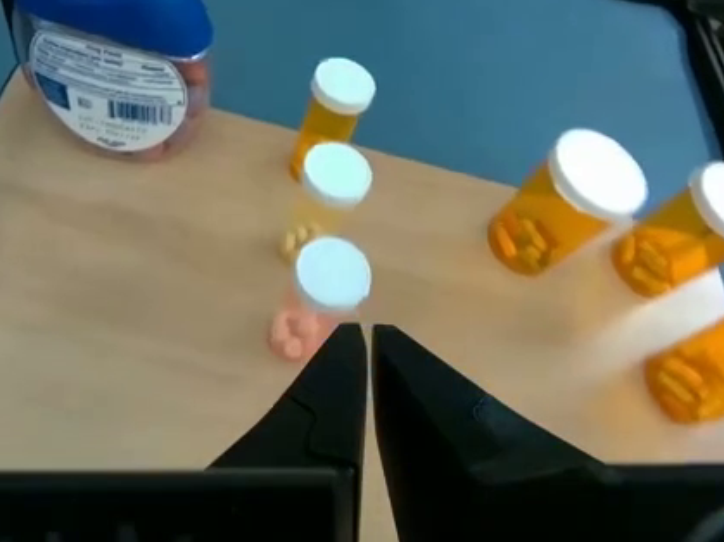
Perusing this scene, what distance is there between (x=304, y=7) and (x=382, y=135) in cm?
12.6

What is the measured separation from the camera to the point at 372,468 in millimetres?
225

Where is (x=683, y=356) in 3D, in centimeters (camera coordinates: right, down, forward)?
(15.4, 4.1, 27.9)

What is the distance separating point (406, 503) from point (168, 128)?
0.663 feet

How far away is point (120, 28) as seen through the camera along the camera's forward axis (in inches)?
7.49

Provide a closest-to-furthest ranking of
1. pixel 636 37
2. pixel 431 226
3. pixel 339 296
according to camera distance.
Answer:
pixel 339 296, pixel 431 226, pixel 636 37

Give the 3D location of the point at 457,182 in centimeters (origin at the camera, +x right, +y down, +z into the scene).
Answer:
(5.2, -4.9, 31.2)

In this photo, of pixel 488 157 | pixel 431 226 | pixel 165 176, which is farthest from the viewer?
pixel 488 157

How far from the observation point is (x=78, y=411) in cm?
19.9

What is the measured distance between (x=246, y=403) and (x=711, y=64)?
535 millimetres

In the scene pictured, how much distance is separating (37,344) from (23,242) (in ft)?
0.15

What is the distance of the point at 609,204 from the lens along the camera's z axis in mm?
242

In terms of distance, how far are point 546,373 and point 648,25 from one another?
0.45 metres

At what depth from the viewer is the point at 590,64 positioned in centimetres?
49.2

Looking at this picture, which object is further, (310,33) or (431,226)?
(310,33)

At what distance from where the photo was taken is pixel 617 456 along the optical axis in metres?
0.26

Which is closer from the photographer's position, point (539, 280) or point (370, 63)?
point (539, 280)

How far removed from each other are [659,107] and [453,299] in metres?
0.34

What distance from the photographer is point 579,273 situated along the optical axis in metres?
0.31

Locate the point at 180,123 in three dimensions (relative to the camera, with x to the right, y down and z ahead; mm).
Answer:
(-78, -64, 236)

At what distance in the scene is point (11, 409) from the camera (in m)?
0.19

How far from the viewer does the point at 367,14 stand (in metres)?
0.43

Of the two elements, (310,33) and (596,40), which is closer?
(310,33)
